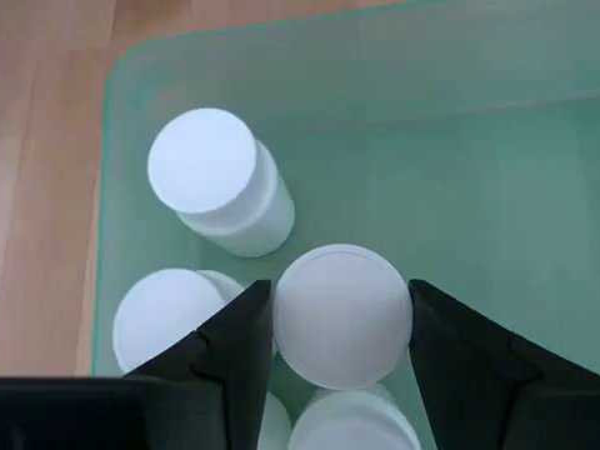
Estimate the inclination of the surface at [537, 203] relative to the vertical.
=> about 90°
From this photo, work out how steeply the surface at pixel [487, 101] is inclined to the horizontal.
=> about 44°
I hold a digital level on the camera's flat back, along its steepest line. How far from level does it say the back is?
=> about 16°
